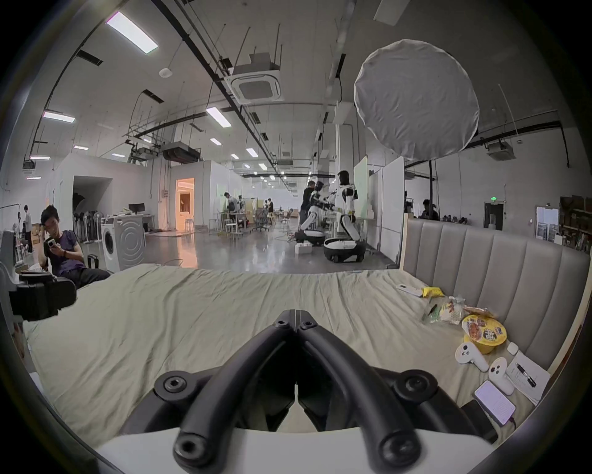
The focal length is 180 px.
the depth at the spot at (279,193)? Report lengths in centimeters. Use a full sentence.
The z-distance from the camera to the spot at (279,193) is 695.0 cm.

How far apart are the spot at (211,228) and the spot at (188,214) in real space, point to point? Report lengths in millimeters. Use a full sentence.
The distance from the spot at (211,228) to the spot at (188,214) is 1389 mm.

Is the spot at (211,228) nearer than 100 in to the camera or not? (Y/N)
N

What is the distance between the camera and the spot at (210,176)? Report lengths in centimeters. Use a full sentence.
The spot at (210,176) sits 621.3 cm from the camera.

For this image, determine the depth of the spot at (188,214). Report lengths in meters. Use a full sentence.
Along the camera's viewing axis, the spot at (188,214) is 6.515 m out.

